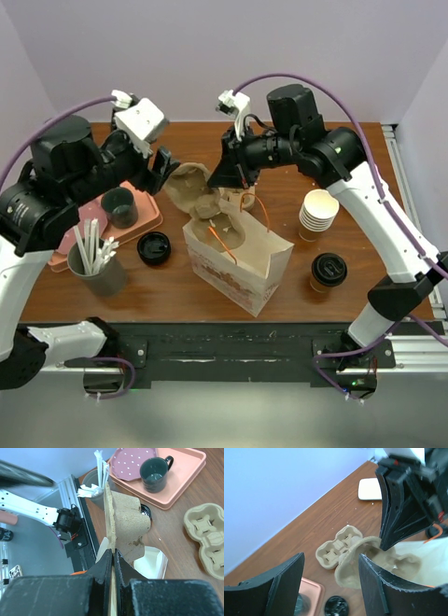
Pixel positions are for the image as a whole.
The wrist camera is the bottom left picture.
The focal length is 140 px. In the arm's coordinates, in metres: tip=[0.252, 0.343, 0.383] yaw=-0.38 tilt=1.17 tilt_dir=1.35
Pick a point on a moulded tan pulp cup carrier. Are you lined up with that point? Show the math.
Moulded tan pulp cup carrier: at (126, 522)
Going straight down, the gripper lands at: (150, 564)
Gap right in the picture ≈ 0.017 m (measured in the arm's xy plane; from this camera angle, the point appears left of the landing spot)
Gap up in the picture ≈ 0.028 m
Picture right, in the arm's axes = (cos(yaw), sin(yaw)) = (cos(-0.38), sin(-0.38)) = (0.929, -0.371)
Picture up, in the arm's axes = (-sin(yaw), cos(yaw)) = (0.371, 0.929)
Move = gap right * picture right + gap up * picture up = 0.017 * (0.929, -0.371) + 0.028 * (0.371, 0.929) = (0.026, 0.020) m
Target = tip + move = (0.252, 0.343) + (0.026, 0.020) = (0.278, 0.363) m
Length of the move = sqrt(0.026^2 + 0.020^2) = 0.033 m
Lined up (within 0.02 m)? 0.033 >= 0.02, so no
